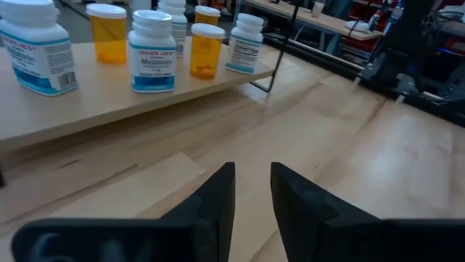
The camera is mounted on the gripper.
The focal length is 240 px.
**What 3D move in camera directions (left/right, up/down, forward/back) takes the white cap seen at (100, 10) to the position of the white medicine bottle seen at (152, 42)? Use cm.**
7.6 right / 5.3 down / 3.5 back

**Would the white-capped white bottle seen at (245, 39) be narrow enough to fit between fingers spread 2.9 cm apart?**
Nope.

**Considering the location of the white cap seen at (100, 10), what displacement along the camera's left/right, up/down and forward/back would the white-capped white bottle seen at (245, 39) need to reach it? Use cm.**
18.0 left / 0.7 up / 7.4 back

